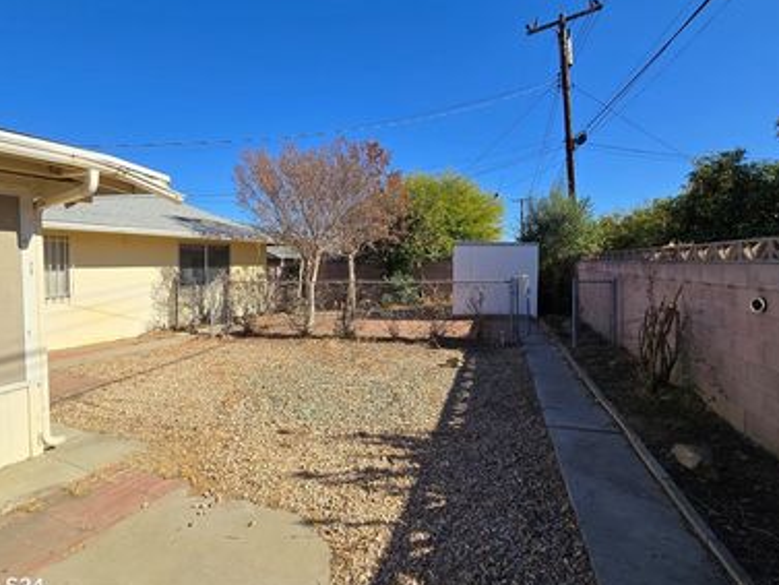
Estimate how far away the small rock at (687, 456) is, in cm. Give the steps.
Opposite edges: (670, 453), (709, 460)
Physical span ≈ 30.2 cm
Span in the image = sqrt((709 - 670)^2 + (460 - 453)^2) = 40 px
Focal length ≈ 480 px
Depth = focal length * physical span / span in the image = 480 * 30.2 / 40 = 362.4 cm
